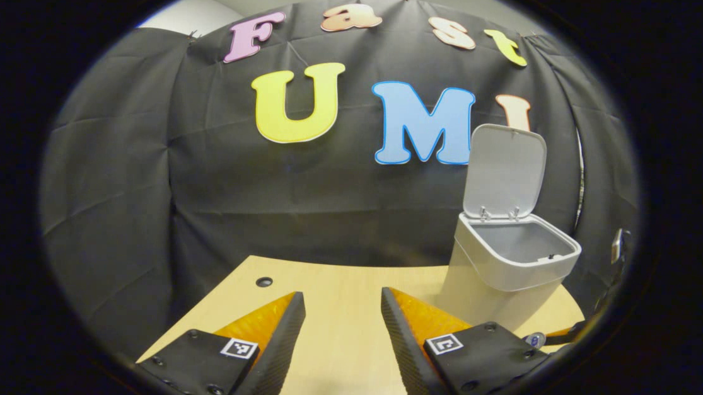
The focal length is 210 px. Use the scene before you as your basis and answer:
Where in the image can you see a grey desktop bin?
(505, 274)

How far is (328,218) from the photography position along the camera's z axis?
0.70 meters

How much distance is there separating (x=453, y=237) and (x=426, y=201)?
205 millimetres

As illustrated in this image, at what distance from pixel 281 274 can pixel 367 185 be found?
435 mm

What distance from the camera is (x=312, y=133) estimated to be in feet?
2.09

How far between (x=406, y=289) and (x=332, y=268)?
24.9 cm

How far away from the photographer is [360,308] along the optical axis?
437mm

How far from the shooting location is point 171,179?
67.6 centimetres

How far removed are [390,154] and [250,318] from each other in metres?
0.64

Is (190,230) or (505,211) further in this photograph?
(190,230)

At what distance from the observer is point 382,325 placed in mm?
374

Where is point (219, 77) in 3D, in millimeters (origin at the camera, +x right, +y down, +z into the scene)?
(-549, -598, 576)

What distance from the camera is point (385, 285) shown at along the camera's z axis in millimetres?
529

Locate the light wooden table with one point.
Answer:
(338, 356)

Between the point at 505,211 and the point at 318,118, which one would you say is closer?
the point at 505,211

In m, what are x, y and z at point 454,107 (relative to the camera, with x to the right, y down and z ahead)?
(0.374, -0.369, 0.593)

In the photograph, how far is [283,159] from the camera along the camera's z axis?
0.66 meters

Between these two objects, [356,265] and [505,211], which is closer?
[505,211]

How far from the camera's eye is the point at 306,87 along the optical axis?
2.000 ft
